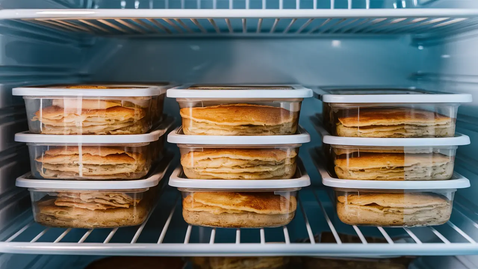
**the container stack at <93, 153>, width
Measure in cm.**
17.8

**Give an estimate of the overall length of the golden brown pancake at <239, 120>. Measure in cm.**
12.3

**How long would the white container lid at <95, 138> be if I held it up to a ruler? Measure in cm.**
16.8

**What's the distance to the golden brown pancake at <239, 120> from the camera position? Measure in cm.**
54.0

**If I'm looking through this camera, how far away is the plastic food container at <93, 154>? Measure in cm.**
55.3

